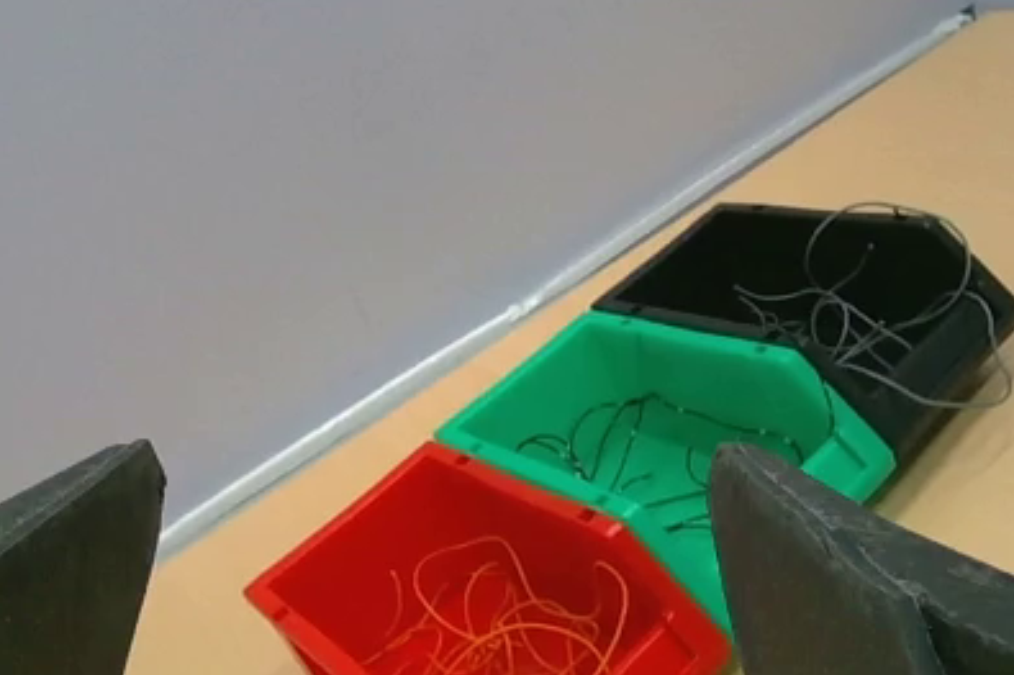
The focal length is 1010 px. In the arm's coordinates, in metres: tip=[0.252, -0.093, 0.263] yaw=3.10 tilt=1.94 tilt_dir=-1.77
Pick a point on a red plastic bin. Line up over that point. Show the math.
Red plastic bin: pixel (329, 604)
Going straight down, the gripper lands: below the picture
Gap right in the picture ~ -0.151 m
Gap up in the picture ~ 0.241 m
Picture right, in the arm's axes = (cos(yaw), sin(yaw)) = (cos(3.10), sin(3.10)) = (-0.999, 0.042)
Picture up, in the arm's axes = (-sin(yaw), cos(yaw)) = (-0.042, -0.999)
Move = gap right * picture right + gap up * picture up = -0.151 * (-0.999, 0.042) + 0.241 * (-0.042, -0.999) = (0.141, -0.247) m
New position = tip + move = (0.252, -0.093) + (0.141, -0.247) = (0.393, -0.340) m
Distance to move = sqrt(0.141**2 + (-0.247)**2) = 0.284 m
Already lined up (within 0.02 m)? 0.284 >= 0.02, so no
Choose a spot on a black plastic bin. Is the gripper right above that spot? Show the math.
Black plastic bin: pixel (902, 260)
Going straight down, the gripper lands: below the picture
Gap right in the picture ~ 0.168 m
Gap up in the picture ~ 0.361 m
Picture right, in the arm's axes = (cos(yaw), sin(yaw)) = (cos(3.10), sin(3.10)) = (-0.999, 0.042)
Picture up, in the arm's axes = (-sin(yaw), cos(yaw)) = (-0.042, -0.999)
Move = gap right * picture right + gap up * picture up = 0.168 * (-0.999, 0.042) + 0.361 * (-0.042, -0.999) = (-0.183, -0.354) m
New position = tip + move = (0.252, -0.093) + (-0.183, -0.354) = (0.069, -0.447) m
Distance to move = sqrt((-0.183)**2 + (-0.354)**2) = 0.399 m
Lined up (within 0.02 m)? 0.399 >= 0.02, so no
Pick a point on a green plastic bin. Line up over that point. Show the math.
Green plastic bin: pixel (548, 424)
Going straight down, the gripper lands: below the picture
Gap right in the picture ~ -0.035 m
Gap up in the picture ~ 0.340 m
Picture right, in the arm's axes = (cos(yaw), sin(yaw)) = (cos(3.10), sin(3.10)) = (-0.999, 0.042)
Picture up, in the arm's axes = (-sin(yaw), cos(yaw)) = (-0.042, -0.999)
Move = gap right * picture right + gap up * picture up = -0.035 * (-0.999, 0.042) + 0.340 * (-0.042, -0.999) = (0.021, -0.341) m
New position = tip + move = (0.252, -0.093) + (0.021, -0.341) = (0.273, -0.434) m
Distance to move = sqrt(0.021**2 + (-0.341)**2) = 0.342 m
Already lined up (within 0.02 m)? 0.342 >= 0.02, so no
